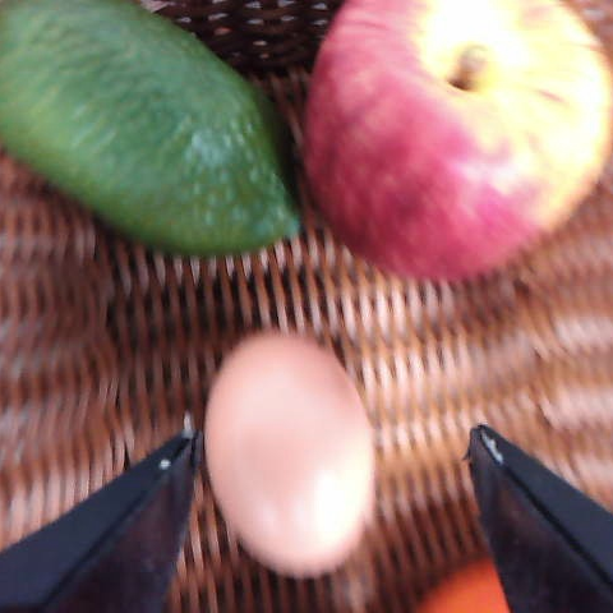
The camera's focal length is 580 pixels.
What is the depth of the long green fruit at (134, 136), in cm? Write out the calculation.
Actual span: about 4.8 cm
Edge pixels: (87, 207), (199, 41)
Span in pixels = sqrt((199 - 87)^2 + (207 - 41)^2) = 200 px
Distance from the camera = focal length * actual span / span in pixels = 580 * 4.8 / 200 = 13.9 cm
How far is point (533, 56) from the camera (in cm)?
12.1
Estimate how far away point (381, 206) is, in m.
0.13
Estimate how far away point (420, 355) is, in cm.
18.5
